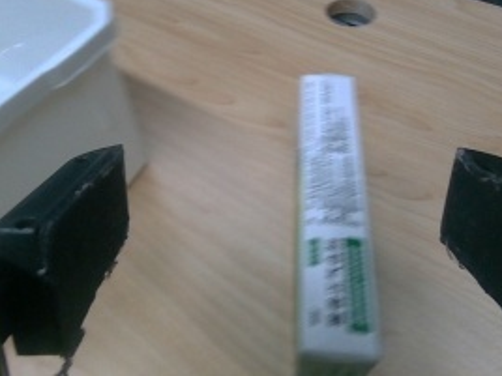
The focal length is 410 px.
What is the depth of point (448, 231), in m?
0.09
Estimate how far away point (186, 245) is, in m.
0.27
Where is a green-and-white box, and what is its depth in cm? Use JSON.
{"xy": [334, 216], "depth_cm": 16.9}
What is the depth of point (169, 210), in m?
0.28
